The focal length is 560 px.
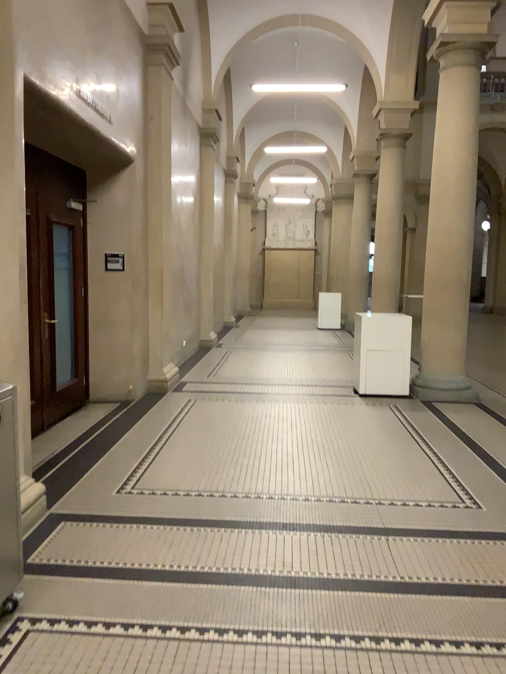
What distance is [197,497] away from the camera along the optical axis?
3711 mm

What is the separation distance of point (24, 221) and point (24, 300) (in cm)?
46

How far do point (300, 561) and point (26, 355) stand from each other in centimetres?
199

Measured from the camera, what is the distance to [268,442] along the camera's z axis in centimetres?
493

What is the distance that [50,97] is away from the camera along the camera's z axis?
4.03 meters

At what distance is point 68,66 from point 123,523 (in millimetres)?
3389

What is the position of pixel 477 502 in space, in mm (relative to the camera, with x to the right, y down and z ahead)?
(1476, 1112, 3715)

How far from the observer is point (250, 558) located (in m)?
2.94

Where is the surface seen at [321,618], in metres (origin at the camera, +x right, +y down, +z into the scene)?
(0.29, 1.22, 2.41)

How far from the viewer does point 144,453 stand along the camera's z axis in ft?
15.1

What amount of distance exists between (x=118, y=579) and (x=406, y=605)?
1.33 meters

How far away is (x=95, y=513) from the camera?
3422 millimetres

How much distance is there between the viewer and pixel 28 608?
245 cm

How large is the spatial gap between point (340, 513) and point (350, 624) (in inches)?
43.6

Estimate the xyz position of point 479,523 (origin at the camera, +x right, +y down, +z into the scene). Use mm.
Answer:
(1400, 1173, 3482)

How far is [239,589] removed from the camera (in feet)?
8.55

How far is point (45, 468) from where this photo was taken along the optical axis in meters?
4.21
